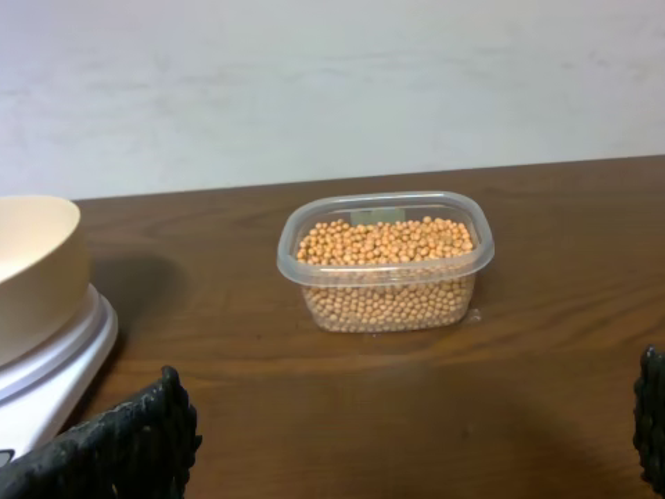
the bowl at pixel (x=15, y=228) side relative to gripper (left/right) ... left
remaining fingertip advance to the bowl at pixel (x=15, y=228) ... 25.2 cm
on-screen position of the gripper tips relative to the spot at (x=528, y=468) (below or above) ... above
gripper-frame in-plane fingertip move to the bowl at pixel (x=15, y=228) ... left: 30.7 cm, down: 6.1 cm
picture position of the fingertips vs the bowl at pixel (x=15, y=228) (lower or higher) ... lower
